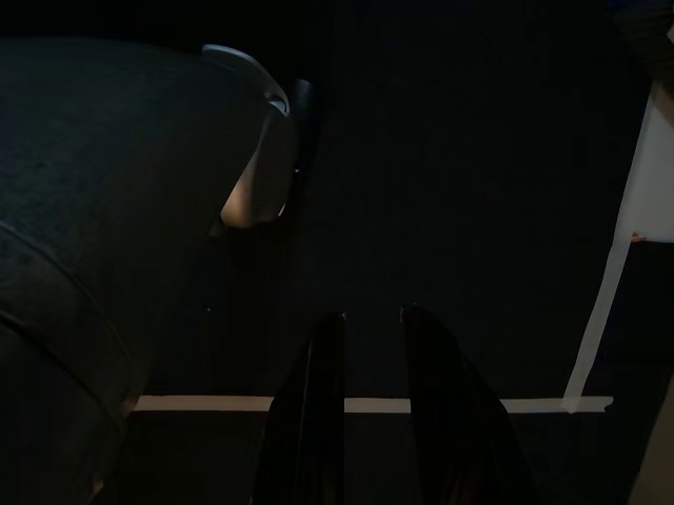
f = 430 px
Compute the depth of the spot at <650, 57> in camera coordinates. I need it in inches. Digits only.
21.4
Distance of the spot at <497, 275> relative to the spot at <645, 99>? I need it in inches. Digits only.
12.2
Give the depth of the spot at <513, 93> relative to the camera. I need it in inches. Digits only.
22.0
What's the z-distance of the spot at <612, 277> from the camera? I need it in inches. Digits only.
26.7
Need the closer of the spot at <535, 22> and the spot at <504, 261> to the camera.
spot at <535, 22>
